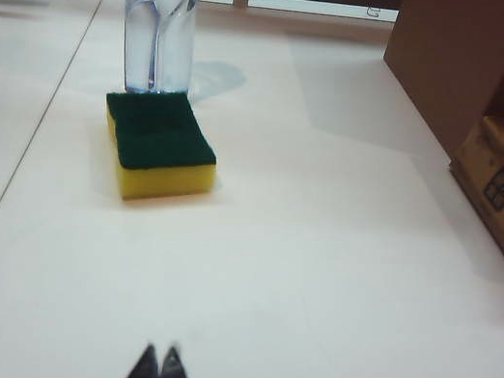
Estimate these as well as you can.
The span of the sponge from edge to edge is 6.6 cm.
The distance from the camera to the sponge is 31.2 cm.
